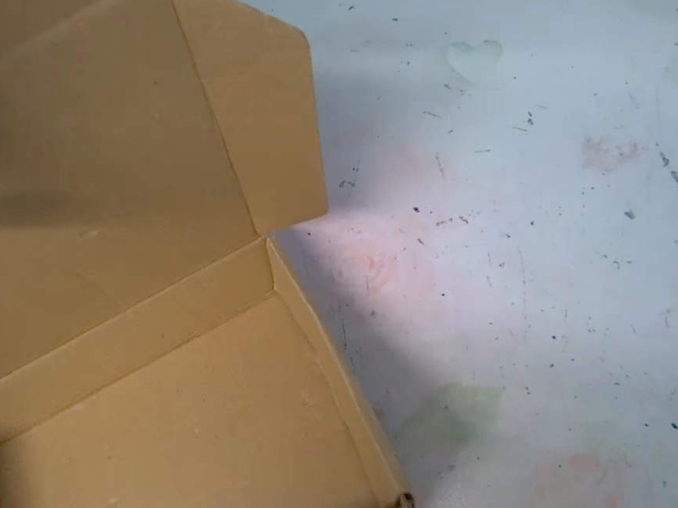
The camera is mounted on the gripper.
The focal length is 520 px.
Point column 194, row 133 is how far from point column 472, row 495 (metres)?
0.191
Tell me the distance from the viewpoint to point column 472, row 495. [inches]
9.5
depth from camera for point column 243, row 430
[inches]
10.1
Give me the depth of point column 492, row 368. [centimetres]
27.3
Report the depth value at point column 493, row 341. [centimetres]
28.0
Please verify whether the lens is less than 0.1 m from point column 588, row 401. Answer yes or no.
No
